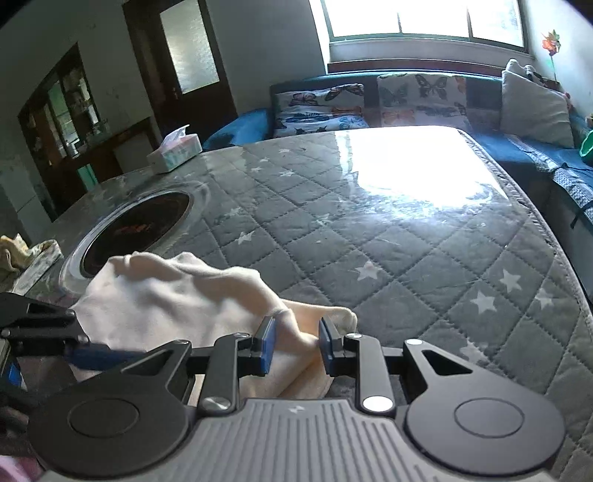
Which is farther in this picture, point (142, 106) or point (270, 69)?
point (142, 106)

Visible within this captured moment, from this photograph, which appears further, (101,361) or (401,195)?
(401,195)

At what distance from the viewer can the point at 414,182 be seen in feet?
1.09

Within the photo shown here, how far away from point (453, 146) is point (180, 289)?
0.48m

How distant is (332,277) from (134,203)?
490 mm

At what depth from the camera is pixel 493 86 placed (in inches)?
48.57

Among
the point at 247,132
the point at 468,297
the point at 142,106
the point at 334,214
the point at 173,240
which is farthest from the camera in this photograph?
the point at 142,106

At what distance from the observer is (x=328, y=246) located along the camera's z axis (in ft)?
0.88

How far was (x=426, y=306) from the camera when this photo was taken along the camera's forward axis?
191mm

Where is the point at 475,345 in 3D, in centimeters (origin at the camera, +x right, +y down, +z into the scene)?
(12.3, 6.1, 15.4)

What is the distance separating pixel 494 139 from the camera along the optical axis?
48.49 inches

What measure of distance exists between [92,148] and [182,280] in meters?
2.83

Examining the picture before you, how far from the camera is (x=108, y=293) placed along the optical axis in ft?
0.79

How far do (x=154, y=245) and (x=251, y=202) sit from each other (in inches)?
5.91

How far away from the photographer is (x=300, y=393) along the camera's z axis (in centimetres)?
13.7

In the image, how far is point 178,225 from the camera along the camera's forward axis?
377mm

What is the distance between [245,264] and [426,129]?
48.3 cm

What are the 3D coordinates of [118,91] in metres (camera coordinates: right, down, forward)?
(-1.798, -1.670, 1.957)

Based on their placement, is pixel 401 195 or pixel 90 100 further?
pixel 90 100

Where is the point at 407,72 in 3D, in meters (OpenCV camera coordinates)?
(0.721, -1.207, 1.396)

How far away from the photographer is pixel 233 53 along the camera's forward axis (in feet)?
5.47

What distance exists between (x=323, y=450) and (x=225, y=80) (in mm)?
2380

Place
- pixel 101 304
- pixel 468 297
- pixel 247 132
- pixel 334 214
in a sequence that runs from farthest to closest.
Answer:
pixel 247 132, pixel 334 214, pixel 101 304, pixel 468 297
